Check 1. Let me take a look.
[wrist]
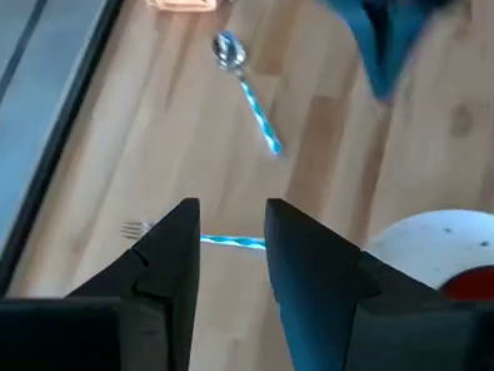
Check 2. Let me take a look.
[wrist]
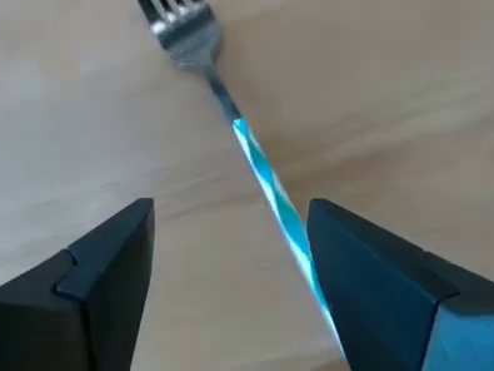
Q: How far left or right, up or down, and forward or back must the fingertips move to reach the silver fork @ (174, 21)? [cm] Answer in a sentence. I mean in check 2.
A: Seen from the gripper's frame, the fingertips reach the silver fork @ (174, 21) by moving 2.2 cm to the left, 4.8 cm up and 7.2 cm forward.
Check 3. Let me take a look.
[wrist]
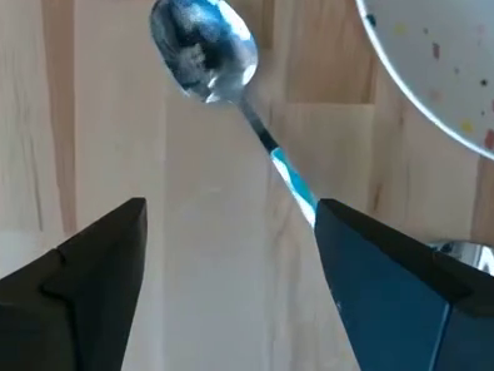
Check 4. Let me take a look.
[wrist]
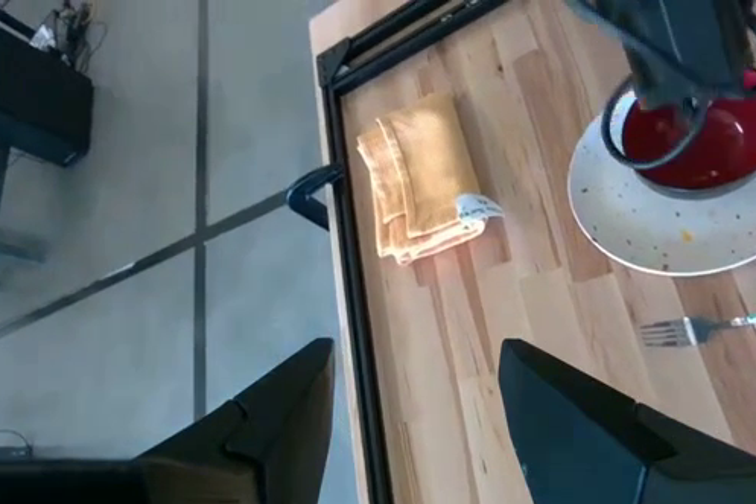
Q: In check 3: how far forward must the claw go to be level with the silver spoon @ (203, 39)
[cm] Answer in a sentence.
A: Projected onto the approach axis, the distance from the fingertips to the silver spoon @ (203, 39) comes to 7.4 cm.
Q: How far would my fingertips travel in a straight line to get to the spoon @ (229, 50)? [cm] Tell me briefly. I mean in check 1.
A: Straight-line range from the fingertips to the spoon @ (229, 50): 43.7 cm.
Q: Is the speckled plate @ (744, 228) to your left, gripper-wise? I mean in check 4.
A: No
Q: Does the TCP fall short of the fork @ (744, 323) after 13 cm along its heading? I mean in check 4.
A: Yes
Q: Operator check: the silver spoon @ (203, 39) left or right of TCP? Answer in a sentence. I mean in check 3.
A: For alignment with the silver spoon @ (203, 39), the direction of travel is left.
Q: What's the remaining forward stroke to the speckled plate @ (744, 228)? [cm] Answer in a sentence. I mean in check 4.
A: The forward offset of the speckled plate @ (744, 228) from the gripper's fingertips along the tool axis is 31.5 cm.
